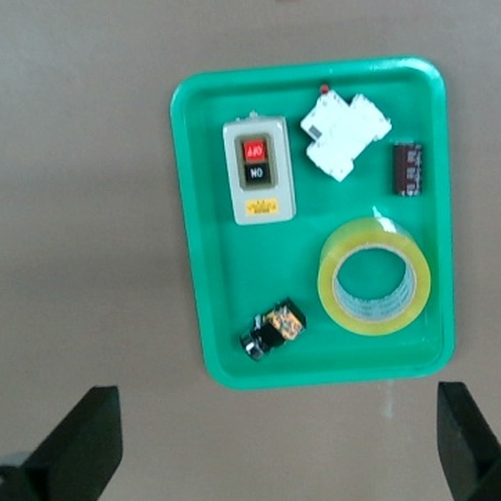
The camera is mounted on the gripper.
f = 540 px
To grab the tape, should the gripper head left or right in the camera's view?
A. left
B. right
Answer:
B
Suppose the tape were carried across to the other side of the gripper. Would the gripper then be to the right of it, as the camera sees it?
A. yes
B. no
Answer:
A
